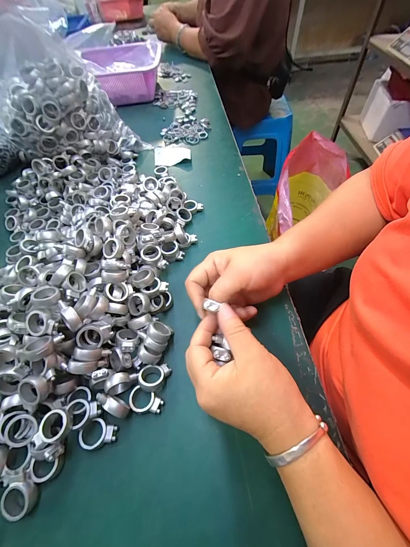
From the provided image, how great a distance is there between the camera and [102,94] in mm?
466

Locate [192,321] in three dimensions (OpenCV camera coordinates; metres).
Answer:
(-0.016, 0.058, 0.292)

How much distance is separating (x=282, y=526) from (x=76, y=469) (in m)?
0.18

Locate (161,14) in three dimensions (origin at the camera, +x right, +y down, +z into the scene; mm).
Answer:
(-139, -827, 769)

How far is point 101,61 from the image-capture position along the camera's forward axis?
66.5 centimetres

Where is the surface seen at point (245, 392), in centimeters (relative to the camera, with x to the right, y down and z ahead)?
(2.9, 8.6, 17.3)

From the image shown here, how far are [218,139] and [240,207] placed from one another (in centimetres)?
21.8

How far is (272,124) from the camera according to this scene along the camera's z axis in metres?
1.03

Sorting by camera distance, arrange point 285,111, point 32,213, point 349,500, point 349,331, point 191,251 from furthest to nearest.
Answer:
point 285,111 > point 32,213 > point 191,251 > point 349,331 > point 349,500

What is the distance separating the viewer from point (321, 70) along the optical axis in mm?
2043

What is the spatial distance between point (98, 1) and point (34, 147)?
109.3cm

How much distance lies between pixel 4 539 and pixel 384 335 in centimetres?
34.3

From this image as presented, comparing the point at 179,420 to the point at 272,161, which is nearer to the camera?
the point at 179,420

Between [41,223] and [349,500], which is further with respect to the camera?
[41,223]

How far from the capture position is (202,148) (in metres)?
0.51

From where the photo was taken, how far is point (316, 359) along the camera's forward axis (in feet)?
1.12

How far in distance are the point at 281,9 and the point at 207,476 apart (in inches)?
44.72

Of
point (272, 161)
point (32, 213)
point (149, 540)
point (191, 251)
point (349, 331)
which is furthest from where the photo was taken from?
point (272, 161)

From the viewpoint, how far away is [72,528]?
7.78 inches

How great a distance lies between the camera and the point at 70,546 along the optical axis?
19.2cm

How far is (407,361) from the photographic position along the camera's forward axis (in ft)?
0.51

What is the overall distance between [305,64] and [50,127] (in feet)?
8.29

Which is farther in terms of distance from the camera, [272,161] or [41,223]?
[272,161]
